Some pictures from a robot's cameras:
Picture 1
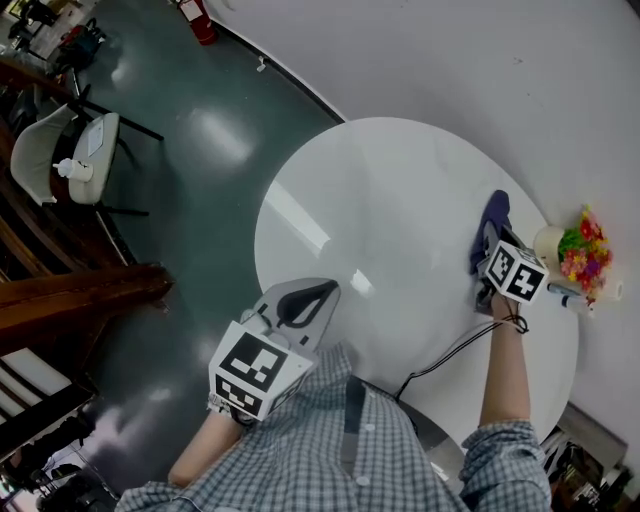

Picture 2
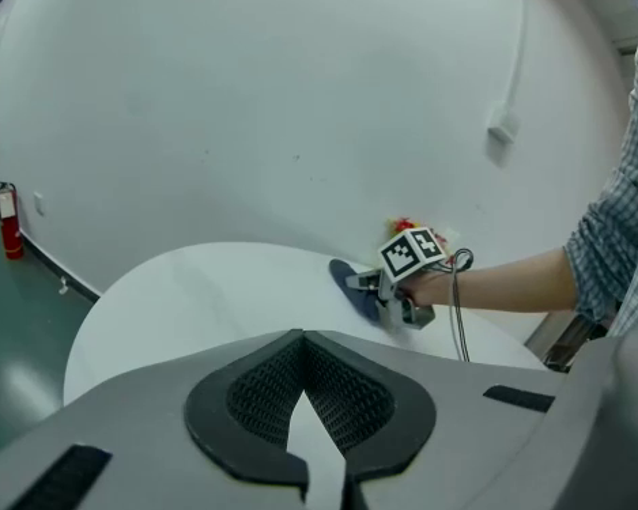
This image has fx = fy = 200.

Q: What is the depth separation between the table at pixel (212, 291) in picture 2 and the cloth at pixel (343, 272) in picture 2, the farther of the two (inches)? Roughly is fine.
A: 8 inches
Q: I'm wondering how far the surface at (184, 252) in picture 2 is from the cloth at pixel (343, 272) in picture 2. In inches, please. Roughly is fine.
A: 14 inches
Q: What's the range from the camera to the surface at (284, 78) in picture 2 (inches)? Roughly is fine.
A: 15 inches
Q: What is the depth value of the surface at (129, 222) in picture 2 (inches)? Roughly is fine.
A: 21 inches
